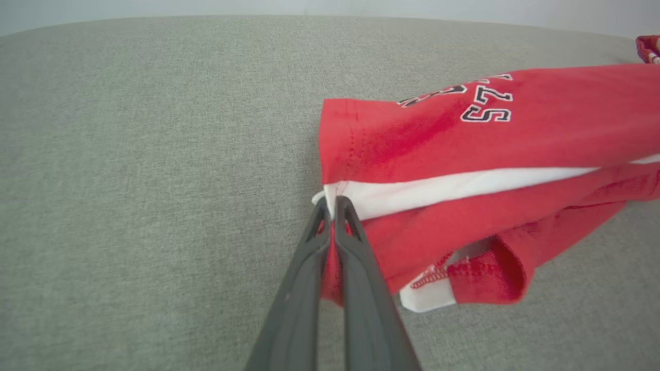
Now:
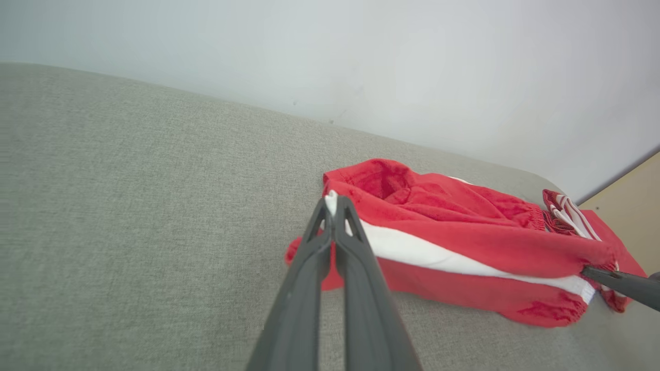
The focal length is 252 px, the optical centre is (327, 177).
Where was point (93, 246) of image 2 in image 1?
[105, 157]
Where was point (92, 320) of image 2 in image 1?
[114, 221]
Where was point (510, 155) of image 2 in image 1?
[584, 23]
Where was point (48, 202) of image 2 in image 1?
[58, 128]
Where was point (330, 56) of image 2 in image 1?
out of view
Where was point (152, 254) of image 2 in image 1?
[165, 155]
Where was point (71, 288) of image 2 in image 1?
[89, 196]
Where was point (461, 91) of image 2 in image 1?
out of view
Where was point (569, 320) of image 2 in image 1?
out of view
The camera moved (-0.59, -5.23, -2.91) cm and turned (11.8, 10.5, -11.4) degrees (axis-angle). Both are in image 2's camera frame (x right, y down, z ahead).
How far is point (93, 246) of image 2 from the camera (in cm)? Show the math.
Same point in image 1: (105, 157)
Lens distortion: too large to triangulate
Estimated depth ≈ 14.2 cm
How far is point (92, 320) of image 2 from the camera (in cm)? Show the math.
Same point in image 1: (114, 221)
Lens distortion: too large to triangulate
Estimated depth ≈ 12.0 cm
